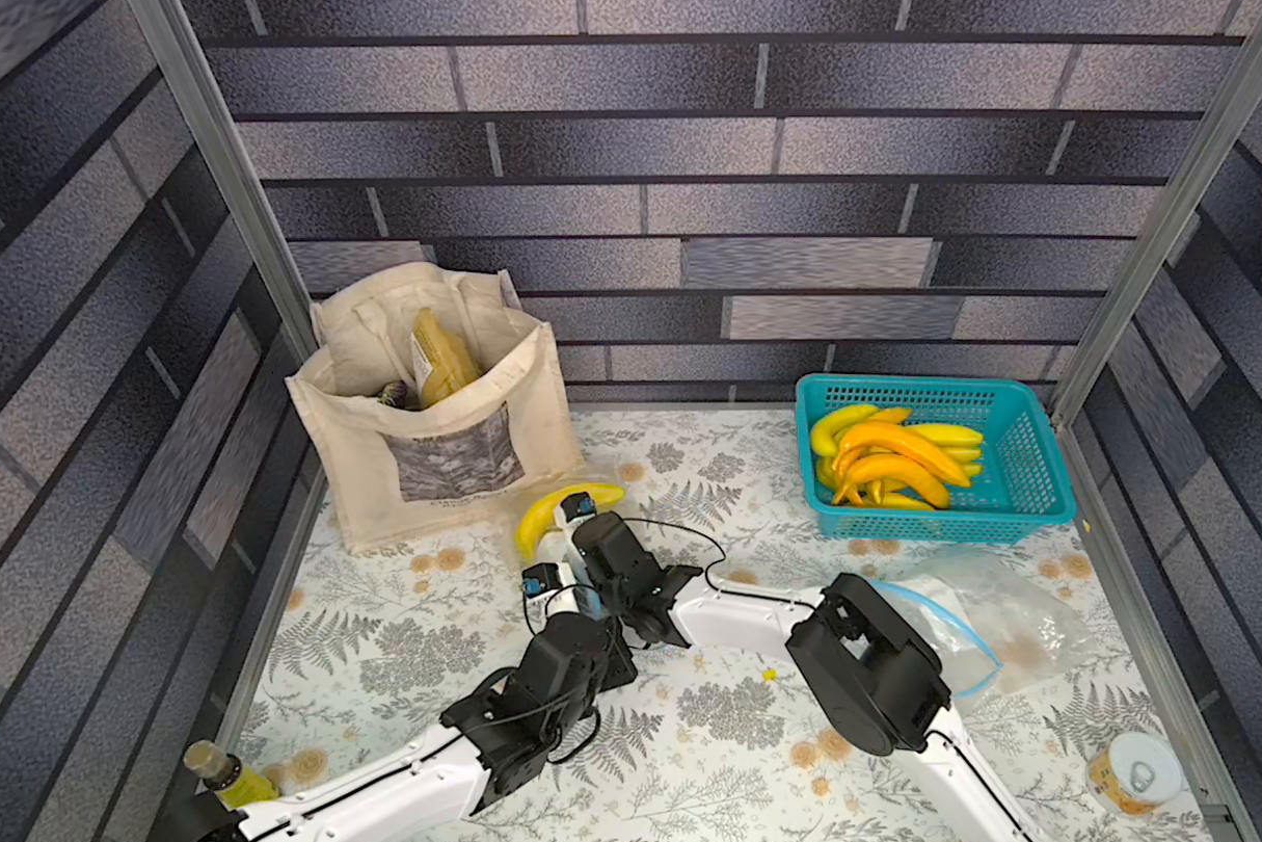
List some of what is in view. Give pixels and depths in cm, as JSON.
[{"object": "yellow item in tote", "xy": [453, 364], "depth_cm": 95.6}]
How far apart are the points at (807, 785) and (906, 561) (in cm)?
35.2
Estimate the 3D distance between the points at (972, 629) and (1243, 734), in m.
0.358
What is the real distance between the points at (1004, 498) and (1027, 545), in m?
0.078
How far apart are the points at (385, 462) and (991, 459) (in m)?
0.880
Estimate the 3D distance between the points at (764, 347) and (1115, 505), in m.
0.581
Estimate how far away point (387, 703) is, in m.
0.920
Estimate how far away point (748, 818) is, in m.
0.836
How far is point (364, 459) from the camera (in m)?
0.931
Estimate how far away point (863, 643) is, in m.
0.667
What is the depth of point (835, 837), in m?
0.826
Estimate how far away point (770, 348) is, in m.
1.193
